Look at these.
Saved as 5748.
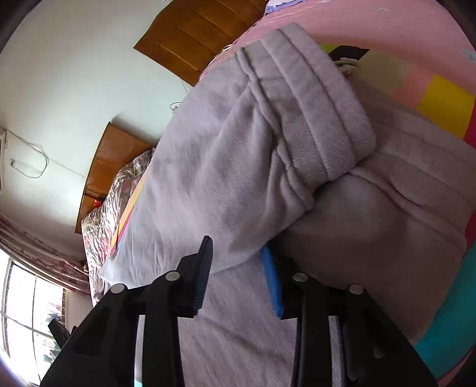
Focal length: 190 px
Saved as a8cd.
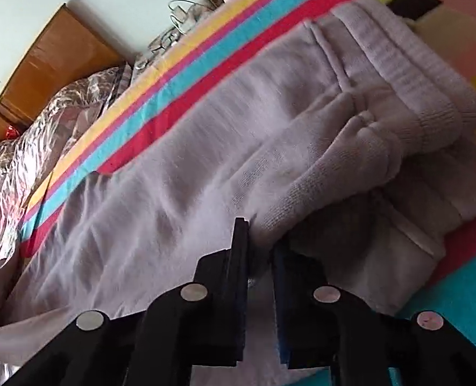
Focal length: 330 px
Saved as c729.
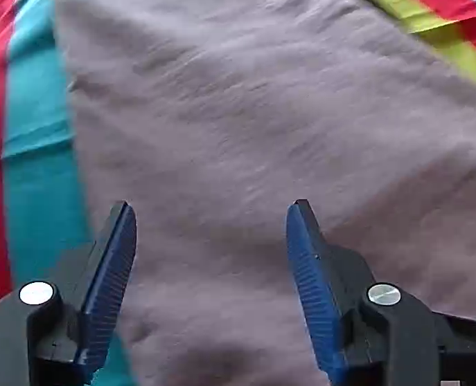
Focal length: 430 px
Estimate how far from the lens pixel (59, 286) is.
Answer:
It's about 86 millimeters away.
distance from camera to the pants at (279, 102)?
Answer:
Somewhere near 224 millimeters.
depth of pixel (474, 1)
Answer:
Looks like 311 millimeters.
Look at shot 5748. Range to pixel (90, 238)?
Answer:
Close to 1434 millimeters.
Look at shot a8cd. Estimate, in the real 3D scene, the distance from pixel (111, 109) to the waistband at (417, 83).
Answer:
That's roughly 527 millimeters.
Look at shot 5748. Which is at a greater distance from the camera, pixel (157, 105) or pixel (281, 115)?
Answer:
Pixel (157, 105) is farther.
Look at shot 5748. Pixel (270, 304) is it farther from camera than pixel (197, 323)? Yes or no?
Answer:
no
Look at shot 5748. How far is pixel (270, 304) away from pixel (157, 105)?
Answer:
About 1614 millimeters, straight-line.
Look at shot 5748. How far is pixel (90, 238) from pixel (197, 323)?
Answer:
It comes to 1999 millimeters.
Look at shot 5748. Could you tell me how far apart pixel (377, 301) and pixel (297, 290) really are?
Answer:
I'd say 46 millimeters.
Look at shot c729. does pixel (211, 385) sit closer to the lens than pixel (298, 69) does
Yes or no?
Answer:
yes
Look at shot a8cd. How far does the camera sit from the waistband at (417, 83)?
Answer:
The waistband at (417, 83) sits about 154 millimeters away.
